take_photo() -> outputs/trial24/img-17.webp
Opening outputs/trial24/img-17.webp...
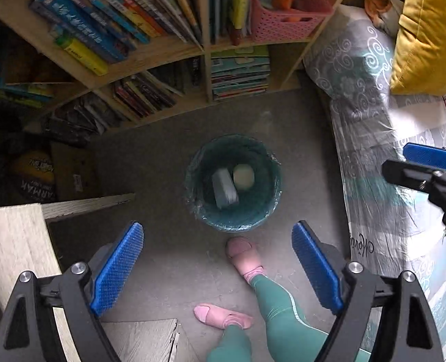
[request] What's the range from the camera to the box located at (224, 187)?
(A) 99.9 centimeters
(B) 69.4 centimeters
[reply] B
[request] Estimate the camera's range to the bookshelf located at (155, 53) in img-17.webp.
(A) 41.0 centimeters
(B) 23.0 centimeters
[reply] A
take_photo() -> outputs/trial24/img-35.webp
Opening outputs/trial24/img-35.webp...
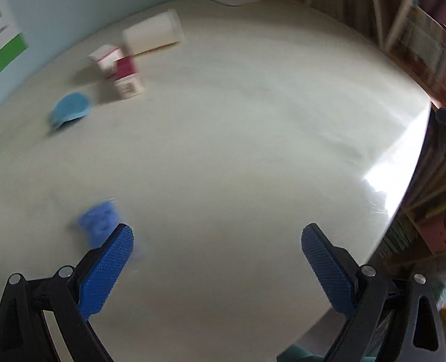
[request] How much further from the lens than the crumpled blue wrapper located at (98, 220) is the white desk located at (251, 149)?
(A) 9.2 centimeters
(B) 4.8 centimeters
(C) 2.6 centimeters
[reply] B
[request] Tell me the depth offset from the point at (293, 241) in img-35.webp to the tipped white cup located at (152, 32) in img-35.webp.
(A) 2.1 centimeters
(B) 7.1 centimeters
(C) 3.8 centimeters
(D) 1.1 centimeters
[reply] B
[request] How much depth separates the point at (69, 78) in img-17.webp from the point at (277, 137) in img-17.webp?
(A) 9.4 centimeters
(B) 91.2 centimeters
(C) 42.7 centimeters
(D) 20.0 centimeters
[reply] C
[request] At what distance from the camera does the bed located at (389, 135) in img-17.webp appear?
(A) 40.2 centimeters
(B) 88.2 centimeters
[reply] A
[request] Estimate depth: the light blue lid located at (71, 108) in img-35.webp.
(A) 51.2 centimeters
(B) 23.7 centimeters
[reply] B
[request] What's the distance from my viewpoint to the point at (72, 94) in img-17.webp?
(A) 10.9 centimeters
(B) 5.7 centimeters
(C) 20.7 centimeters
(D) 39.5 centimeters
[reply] D
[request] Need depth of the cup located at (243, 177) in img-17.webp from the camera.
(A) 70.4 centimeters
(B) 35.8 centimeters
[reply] A
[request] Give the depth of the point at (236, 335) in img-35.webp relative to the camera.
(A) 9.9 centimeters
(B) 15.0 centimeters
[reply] B
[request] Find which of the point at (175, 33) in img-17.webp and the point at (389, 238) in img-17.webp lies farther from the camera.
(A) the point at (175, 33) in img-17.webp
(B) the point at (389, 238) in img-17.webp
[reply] B
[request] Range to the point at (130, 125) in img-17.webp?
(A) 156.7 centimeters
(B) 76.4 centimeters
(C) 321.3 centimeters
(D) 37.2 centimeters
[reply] B
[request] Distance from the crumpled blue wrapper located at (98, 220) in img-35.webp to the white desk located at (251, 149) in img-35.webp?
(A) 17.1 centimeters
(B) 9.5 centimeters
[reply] A
